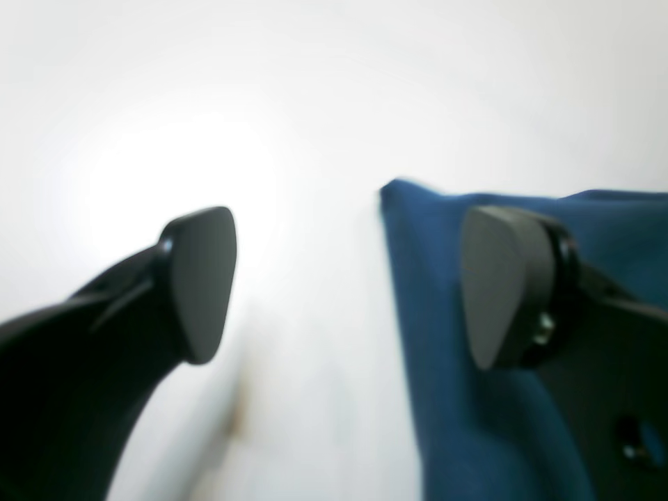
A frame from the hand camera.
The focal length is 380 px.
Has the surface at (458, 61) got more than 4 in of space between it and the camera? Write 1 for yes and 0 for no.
1
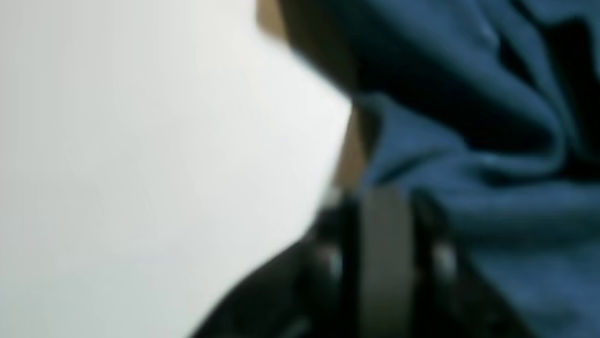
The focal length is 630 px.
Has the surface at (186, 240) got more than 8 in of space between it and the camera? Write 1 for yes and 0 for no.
0
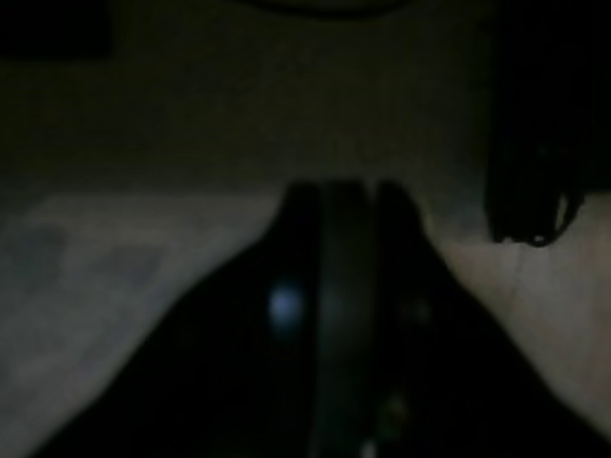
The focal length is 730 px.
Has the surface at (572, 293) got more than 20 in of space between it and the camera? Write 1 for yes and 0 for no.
1
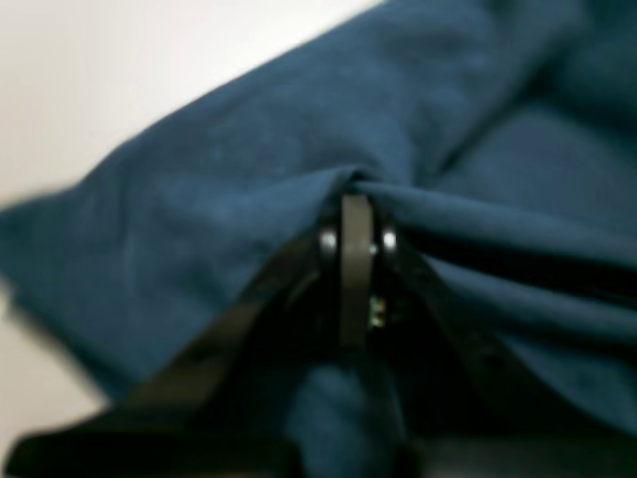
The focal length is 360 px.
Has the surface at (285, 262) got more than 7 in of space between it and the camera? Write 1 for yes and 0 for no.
0
